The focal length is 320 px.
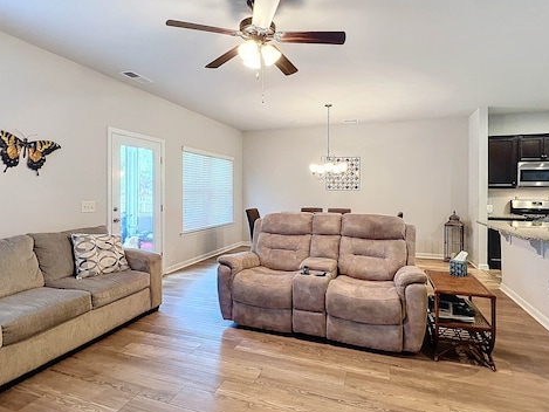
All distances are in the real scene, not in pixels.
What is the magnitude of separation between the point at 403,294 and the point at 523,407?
944 mm

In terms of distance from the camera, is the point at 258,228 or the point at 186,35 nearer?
the point at 186,35

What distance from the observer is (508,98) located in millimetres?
4490

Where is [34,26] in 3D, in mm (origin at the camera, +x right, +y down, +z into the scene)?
(-2062, -1554, 2661)

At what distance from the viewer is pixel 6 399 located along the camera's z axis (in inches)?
84.8

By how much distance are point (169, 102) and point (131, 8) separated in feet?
8.55

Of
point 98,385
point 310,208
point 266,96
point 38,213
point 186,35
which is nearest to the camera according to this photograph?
point 98,385

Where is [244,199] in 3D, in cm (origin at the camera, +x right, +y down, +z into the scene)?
(-71, -18, 754)

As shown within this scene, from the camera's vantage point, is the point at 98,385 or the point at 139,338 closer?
the point at 98,385

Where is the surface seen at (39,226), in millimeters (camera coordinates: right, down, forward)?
(-2361, 192, 3251)

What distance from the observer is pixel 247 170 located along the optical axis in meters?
7.43

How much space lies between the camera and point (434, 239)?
610 cm

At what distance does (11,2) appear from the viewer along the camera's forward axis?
2.32 metres

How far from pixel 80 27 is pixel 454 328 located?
393 cm

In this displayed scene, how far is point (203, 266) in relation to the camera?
18.2ft

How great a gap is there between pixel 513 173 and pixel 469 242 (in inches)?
55.0

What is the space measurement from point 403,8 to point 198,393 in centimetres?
308

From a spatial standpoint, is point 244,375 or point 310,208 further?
point 310,208

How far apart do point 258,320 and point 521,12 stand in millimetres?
3354

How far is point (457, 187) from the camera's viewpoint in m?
5.90

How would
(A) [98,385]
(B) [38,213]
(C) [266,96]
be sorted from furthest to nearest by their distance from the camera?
(C) [266,96] → (B) [38,213] → (A) [98,385]

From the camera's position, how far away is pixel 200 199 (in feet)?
19.4

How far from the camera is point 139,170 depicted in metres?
4.49
